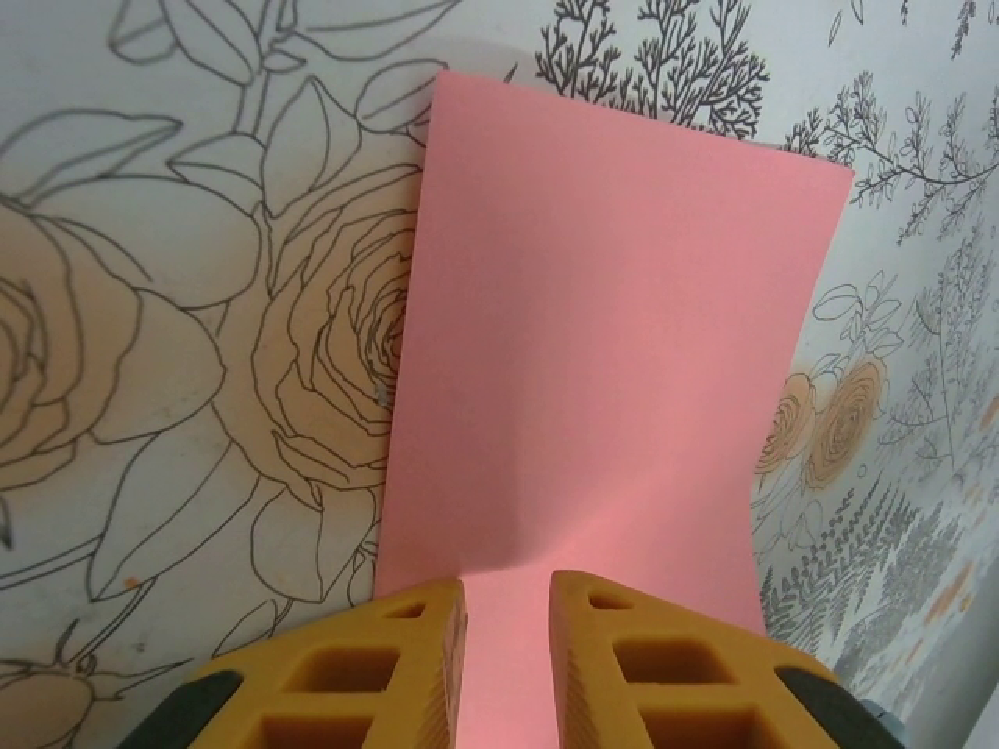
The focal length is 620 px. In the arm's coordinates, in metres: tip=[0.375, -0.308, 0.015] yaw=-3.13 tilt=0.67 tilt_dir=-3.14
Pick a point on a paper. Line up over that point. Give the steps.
Paper: pixel (615, 266)
Going straight down, the gripper lands at: (490, 589)
Error right in the picture: about 0.022 m
Error up in the picture: about 0.049 m
Picture right, in the arm's axes = (cos(yaw), sin(yaw)) = (cos(-3.13), sin(-3.13)) = (-1.000, -0.012)
Picture up, in the arm's axes = (-sin(yaw), cos(yaw)) = (0.012, -1.000)
Move = error right * picture right + error up * picture up = 0.022 * (-1.000, -0.012) + 0.049 * (0.012, -1.000) = (-0.021, -0.049) m
Goal = tip + move = (0.375, -0.308) + (-0.021, -0.049) = (0.354, -0.357) m
Distance to move = sqrt((-0.021)^2 + (-0.049)^2) = 0.053 m
Lined up before the move (within 0.02 m)? 0.053 >= 0.02, so no
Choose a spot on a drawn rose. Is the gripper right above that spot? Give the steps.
Drawn rose: pixel (845, 422)
Going straight down, the gripper lands at: (490, 589)
Error right in the picture: about 0.123 m
Error up in the picture: about -0.015 m, after correcting for the viewing angle (in raw pixels, the point is above the landing spot)
Picture right, in the arm's axes = (cos(yaw), sin(yaw)) = (cos(-3.13), sin(-3.13)) = (-1.000, -0.012)
Picture up, in the arm's axes = (-sin(yaw), cos(yaw)) = (0.012, -1.000)
Move = error right * picture right + error up * picture up = 0.123 * (-1.000, -0.012) + (-0.015) * (0.012, -1.000) = (-0.123, 0.014) m
Goal = tip + move = (0.375, -0.308) + (-0.123, 0.014) = (0.252, -0.294) m
Distance to move = sqrt((-0.123)^2 + 0.014^2) = 0.124 m
Lined up (within 0.02 m)? 0.124 >= 0.02, so no
